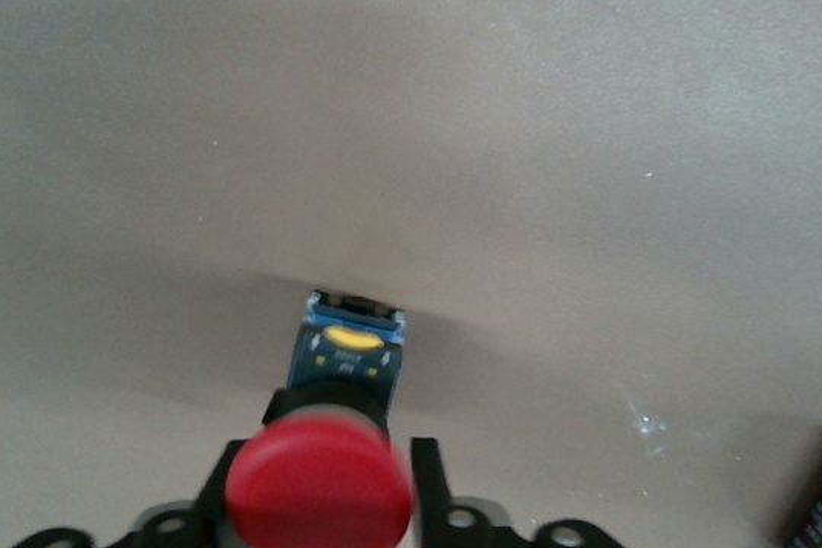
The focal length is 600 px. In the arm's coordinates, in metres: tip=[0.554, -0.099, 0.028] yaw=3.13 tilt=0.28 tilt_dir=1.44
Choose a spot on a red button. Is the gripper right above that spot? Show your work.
Red button: at (320, 499)
Where the gripper would land: (333, 472)
Gap right in the picture ≈ 0.002 m
Gap up in the picture ≈ 0.024 m, after correcting for the viewing angle (in raw pixels, the point is below the landing spot)
Picture right, in the arm's axes = (cos(yaw), sin(yaw)) = (cos(3.13), sin(3.13)) = (-1.000, 0.012)
Picture up, in the arm's axes = (-sin(yaw), cos(yaw)) = (-0.012, -1.000)
Move = gap right · picture right + gap up · picture up = 0.002 · (-1.000, 0.012) + 0.024 · (-0.012, -1.000) = (-0.002, -0.024) m
Target = tip + move = (0.554, -0.099) + (-0.002, -0.024) = (0.552, -0.123) m
Distance to move = √((-0.002)² + (-0.024)²) = 0.024 m
Lined up (within 0.02 m)? 0.024 ≥ 0.02, so no
